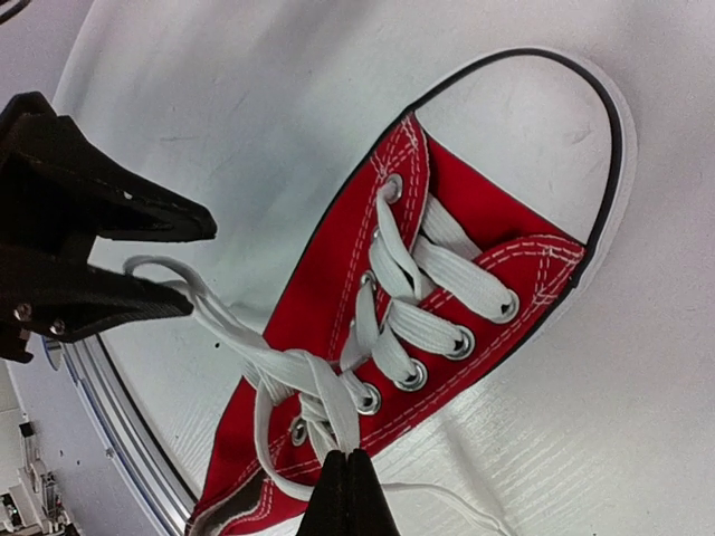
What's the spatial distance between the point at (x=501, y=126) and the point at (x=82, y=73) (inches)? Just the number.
18.6
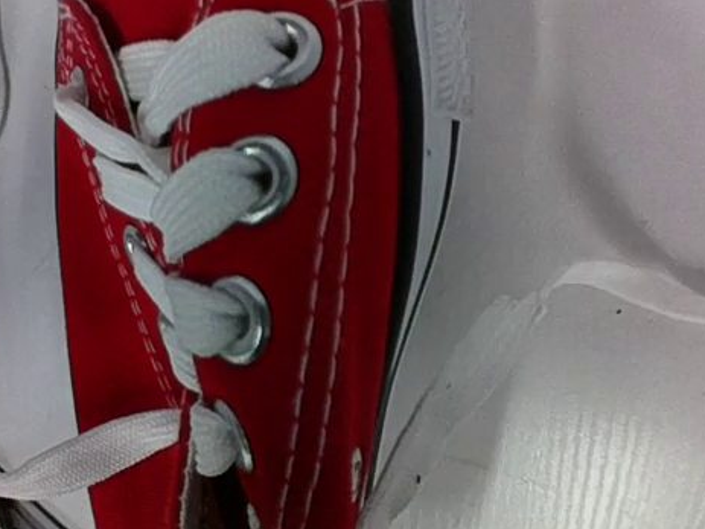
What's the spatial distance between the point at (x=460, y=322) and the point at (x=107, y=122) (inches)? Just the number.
5.0
